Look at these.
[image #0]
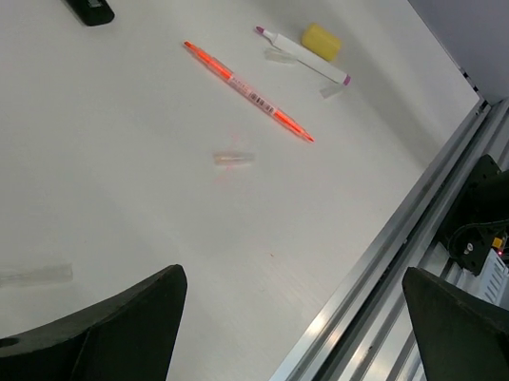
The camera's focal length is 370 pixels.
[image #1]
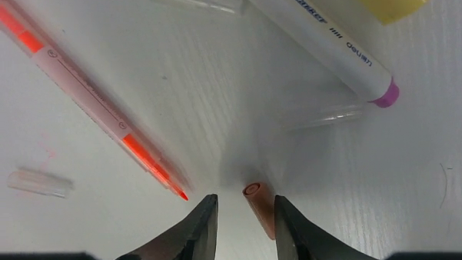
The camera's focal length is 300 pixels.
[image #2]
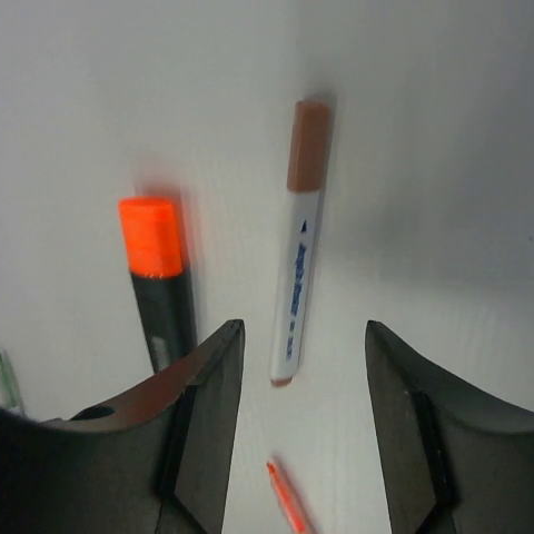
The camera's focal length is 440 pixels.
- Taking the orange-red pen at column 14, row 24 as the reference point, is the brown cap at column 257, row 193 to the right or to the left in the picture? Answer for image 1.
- Right.
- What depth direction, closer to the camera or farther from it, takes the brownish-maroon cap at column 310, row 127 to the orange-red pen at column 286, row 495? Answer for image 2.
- Farther.
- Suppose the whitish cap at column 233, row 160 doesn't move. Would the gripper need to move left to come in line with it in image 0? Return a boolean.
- True
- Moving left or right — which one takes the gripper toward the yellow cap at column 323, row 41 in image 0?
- Right.
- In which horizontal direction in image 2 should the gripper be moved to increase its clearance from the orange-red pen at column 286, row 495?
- Right.
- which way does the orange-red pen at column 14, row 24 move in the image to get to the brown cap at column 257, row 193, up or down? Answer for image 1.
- Down.
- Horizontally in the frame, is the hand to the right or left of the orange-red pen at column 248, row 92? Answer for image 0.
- Right.
